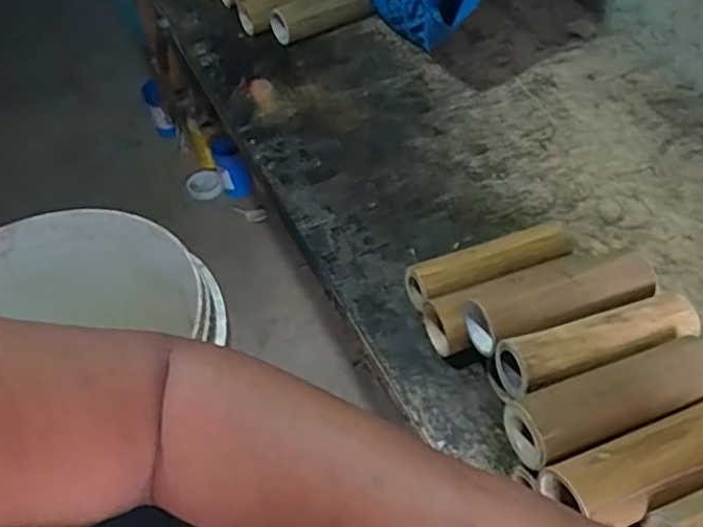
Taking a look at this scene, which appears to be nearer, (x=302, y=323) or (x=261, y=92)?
(x=261, y=92)

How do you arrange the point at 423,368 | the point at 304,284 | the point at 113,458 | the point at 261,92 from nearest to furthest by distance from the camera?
the point at 113,458 < the point at 423,368 < the point at 261,92 < the point at 304,284

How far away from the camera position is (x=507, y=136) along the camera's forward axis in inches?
35.43

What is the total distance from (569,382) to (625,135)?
527mm

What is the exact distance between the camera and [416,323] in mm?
689

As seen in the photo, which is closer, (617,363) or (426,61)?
(617,363)

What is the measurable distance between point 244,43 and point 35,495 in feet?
3.062

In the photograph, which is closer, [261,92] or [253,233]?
[261,92]

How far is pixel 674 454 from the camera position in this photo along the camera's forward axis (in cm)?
47.3

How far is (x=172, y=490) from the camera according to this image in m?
0.323

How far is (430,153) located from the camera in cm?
87.3

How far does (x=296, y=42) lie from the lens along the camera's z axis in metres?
1.071

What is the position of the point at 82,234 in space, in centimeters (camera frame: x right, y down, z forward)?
(-35.7, -3.8, 85.2)

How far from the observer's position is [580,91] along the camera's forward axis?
97.3 centimetres

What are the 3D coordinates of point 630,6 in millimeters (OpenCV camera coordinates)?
(469, -432, 1077)

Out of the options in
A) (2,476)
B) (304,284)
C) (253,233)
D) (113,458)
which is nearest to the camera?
(2,476)

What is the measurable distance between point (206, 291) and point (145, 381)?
0.483 metres

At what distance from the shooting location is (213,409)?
318mm

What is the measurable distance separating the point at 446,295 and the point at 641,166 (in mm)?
402

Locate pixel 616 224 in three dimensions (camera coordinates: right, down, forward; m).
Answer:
(0.326, -0.048, 0.787)

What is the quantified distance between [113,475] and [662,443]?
1.281 feet

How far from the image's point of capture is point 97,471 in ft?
0.953

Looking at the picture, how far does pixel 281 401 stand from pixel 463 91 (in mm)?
750
